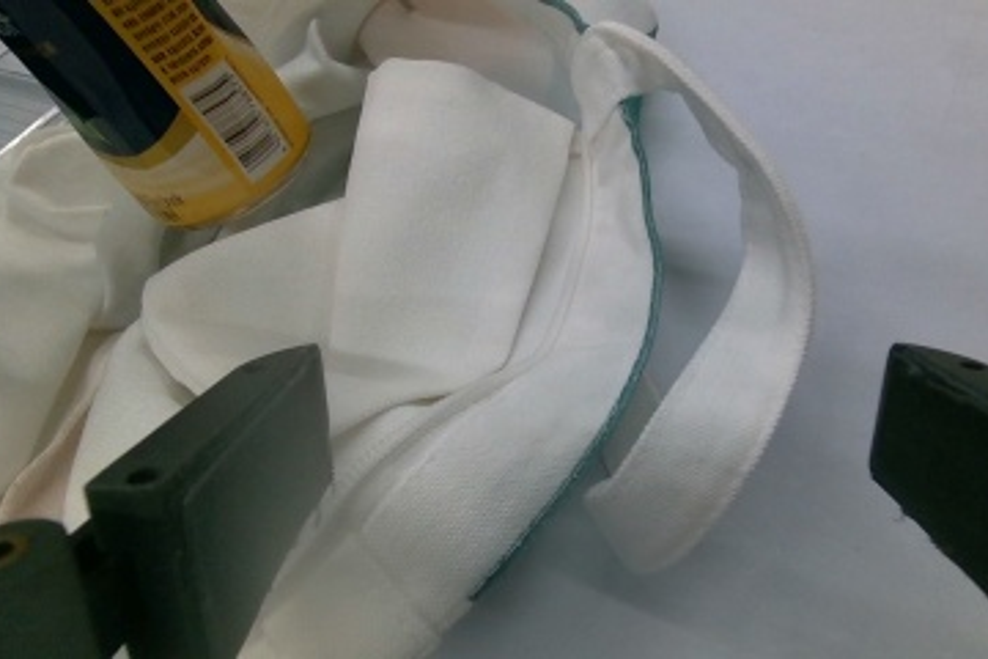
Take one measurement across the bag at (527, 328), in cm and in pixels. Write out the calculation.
Real span ≈ 17.1 cm
Edge pixels: (130, 328), (808, 328)
Apparent span = 808 − 130 = 678 px
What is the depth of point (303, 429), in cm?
8.0
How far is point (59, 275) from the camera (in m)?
0.206
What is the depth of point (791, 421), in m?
0.171
